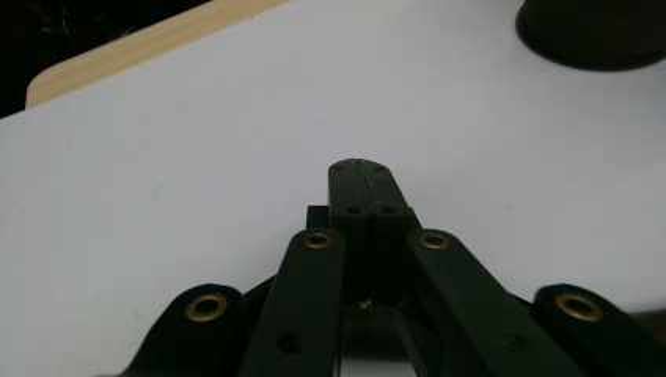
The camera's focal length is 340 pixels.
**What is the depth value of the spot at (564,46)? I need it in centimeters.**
About 18.2 cm.

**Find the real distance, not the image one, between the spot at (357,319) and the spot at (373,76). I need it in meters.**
Roughly 0.145 m in a straight line.

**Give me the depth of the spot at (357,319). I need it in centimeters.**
Looks like 11.9 cm.

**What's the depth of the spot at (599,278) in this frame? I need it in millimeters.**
Its depth is about 127 mm.

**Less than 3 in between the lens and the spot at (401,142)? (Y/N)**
N

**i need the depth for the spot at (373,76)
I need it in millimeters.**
Maybe 207 mm.

